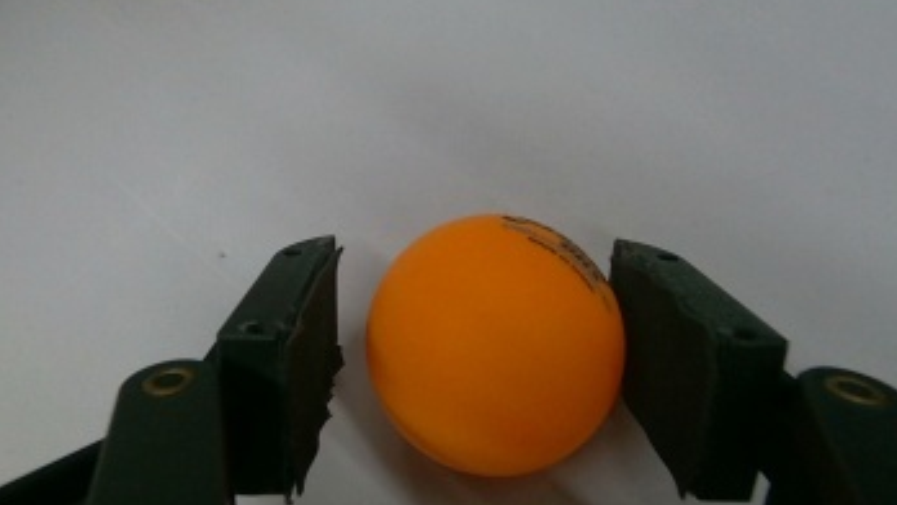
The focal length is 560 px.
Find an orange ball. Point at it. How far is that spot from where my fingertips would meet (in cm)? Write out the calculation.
Where the fingertips would meet: at (461, 269), depth ≈ 11.2 cm
Orange ball: at (496, 346), depth ≈ 7.7 cm
Ahead = object depth − fingertip depth = 7.7 − 11.2 = -3.5 cm
Right of the fingertips ≈ 0.2 cm
Down from the fingertips ≈ 0.9 cm
Straight-line distance = √(ahead² + right² + down²) = √((-3.5)² + 0.2² + 0.9²) = 3.6 cm
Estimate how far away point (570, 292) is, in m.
0.079
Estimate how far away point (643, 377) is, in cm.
8.2
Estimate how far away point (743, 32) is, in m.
0.142
